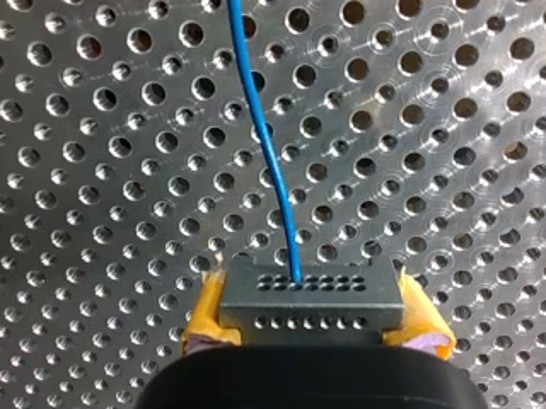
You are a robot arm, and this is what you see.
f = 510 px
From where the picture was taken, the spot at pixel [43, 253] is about 10 in away.
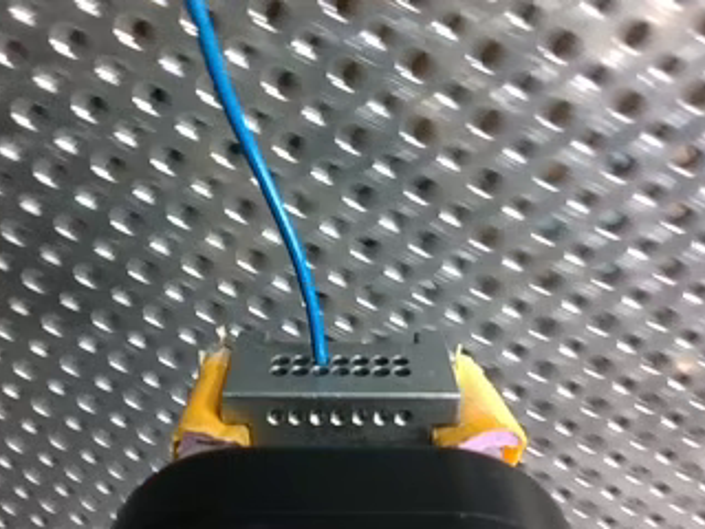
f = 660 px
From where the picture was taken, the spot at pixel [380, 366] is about 5 in away.
